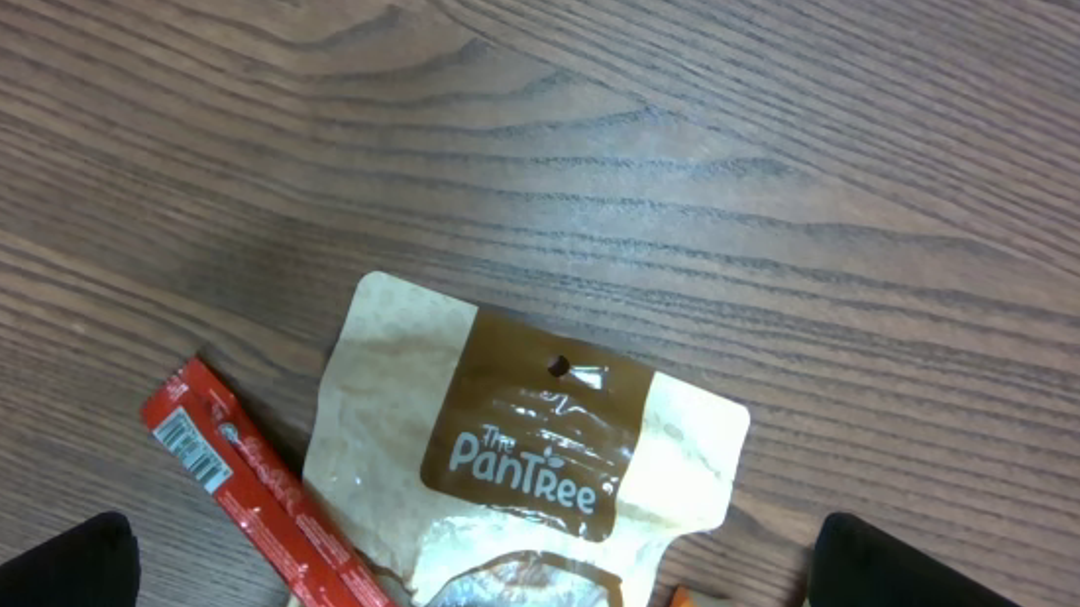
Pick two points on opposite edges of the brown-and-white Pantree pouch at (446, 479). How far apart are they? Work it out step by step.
True span ~ 13.6 cm
Edge pixels: (314, 434), (662, 553)
Span in the image = sqrt((662 - 314)**2 + (553 - 434)**2) = 368 px
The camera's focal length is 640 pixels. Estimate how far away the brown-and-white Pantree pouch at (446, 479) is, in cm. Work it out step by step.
Depth = focal length * true span / span in the image = 640 * 13.6 / 368 = 23.7 cm
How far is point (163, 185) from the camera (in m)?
0.226
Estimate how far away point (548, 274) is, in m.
0.233
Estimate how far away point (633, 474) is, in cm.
22.6
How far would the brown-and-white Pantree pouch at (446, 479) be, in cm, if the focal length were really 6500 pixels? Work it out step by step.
Depth = focal length * true span / span in the image = 6500 * 13.6 / 368 = 240.2 cm
